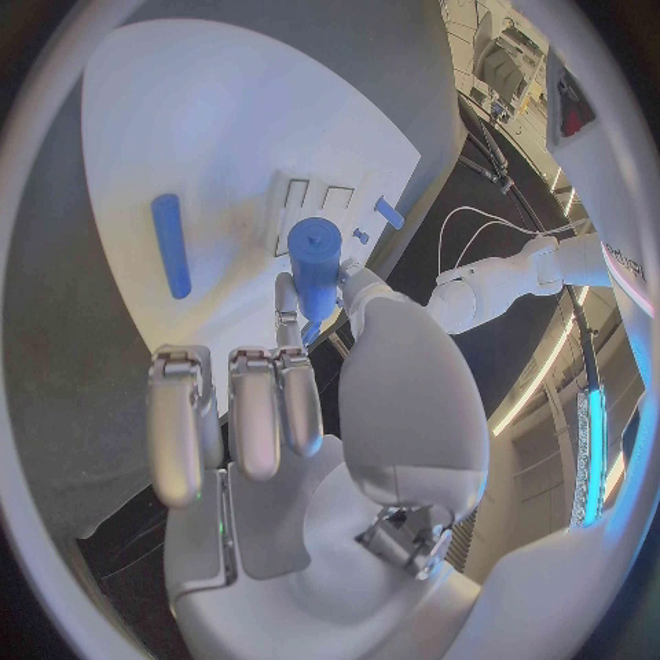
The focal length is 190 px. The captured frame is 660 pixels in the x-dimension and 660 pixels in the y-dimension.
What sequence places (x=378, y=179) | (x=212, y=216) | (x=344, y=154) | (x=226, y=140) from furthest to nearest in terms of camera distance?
(x=378, y=179) > (x=344, y=154) > (x=212, y=216) > (x=226, y=140)

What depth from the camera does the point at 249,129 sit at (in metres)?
0.075

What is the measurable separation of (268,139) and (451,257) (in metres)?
0.742

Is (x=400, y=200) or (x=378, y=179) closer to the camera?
(x=378, y=179)

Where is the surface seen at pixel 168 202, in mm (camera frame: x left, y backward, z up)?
(73, -62, 48)

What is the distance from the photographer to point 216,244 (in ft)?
0.356

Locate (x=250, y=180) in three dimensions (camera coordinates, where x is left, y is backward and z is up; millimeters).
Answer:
(45, -98, 75)

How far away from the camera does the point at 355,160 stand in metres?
0.152

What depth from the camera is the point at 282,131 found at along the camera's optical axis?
0.089 meters

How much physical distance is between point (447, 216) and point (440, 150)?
0.333 metres

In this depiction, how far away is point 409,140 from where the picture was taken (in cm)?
19.2

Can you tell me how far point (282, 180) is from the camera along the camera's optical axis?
0.377 feet

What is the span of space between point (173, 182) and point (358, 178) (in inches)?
6.83

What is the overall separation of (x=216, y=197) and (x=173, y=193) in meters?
0.026

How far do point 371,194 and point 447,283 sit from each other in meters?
0.232

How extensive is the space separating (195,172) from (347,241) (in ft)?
0.669

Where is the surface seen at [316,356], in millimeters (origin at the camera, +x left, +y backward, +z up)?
(34, -1002, -119)

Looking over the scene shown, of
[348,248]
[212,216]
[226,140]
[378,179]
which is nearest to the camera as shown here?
[226,140]

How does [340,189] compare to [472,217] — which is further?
[472,217]

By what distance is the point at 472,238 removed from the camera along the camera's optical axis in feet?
1.698

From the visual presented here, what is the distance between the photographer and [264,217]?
0.126m

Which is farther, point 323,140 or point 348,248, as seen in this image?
point 348,248

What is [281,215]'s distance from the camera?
0.130m
